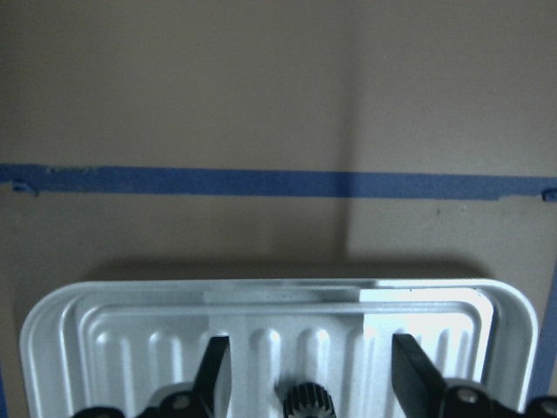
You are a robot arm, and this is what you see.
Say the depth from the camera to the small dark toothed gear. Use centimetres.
16.6
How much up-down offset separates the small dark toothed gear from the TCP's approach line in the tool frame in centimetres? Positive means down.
+2.1
